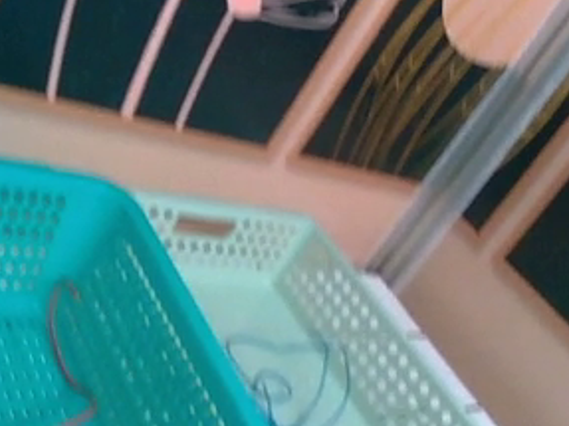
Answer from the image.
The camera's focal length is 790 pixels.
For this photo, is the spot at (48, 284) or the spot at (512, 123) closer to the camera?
the spot at (48, 284)
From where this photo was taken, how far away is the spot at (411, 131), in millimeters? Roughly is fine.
around 867 mm
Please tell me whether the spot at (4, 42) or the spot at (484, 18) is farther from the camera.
the spot at (484, 18)
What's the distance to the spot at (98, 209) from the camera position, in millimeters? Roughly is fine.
around 562 mm
